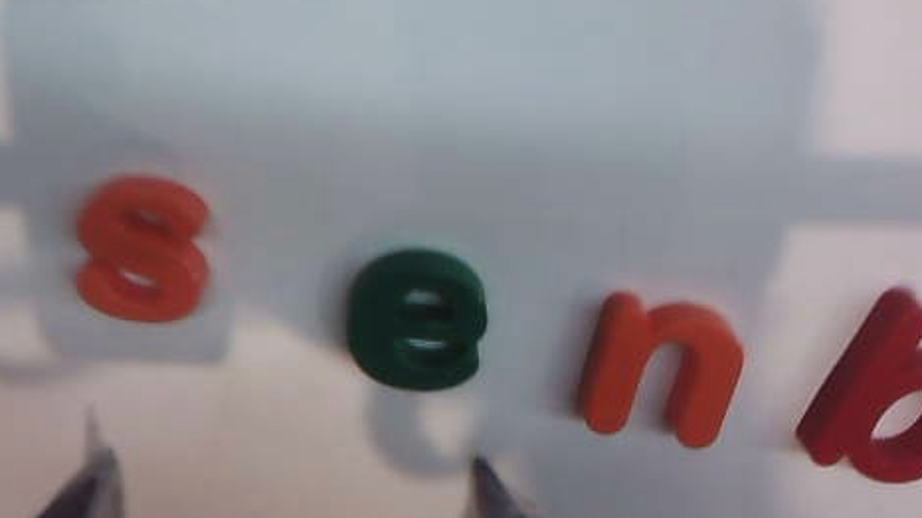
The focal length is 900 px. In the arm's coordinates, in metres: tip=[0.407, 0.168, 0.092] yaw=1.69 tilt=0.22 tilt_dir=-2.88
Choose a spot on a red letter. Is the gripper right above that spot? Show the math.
Red letter: at (883, 366)
Going straight down, the gripper lands at: (334, 255)
Error right in the image ~ 0.087 m
Error up in the image ~ -0.014 m
Image right, in the arm's axes = (cos(yaw), sin(yaw)) = (cos(1.69), sin(1.69)) = (-0.119, 0.993)
Image up, in the arm's axes = (-sin(yaw), cos(yaw)) = (-0.993, -0.119)
Move = error right * image right + error up * image up = 0.087 * (-0.119, 0.993) + (-0.014) * (-0.993, -0.119) = (0.004, 0.088) m
Goal = tip + move = (0.407, 0.168) + (0.004, 0.088) = (0.411, 0.256) m
Length of the move = sqrt(0.004**2 + 0.088**2) = 0.088 m
Lined up (within 0.02 m)? 0.088 >= 0.02, so no
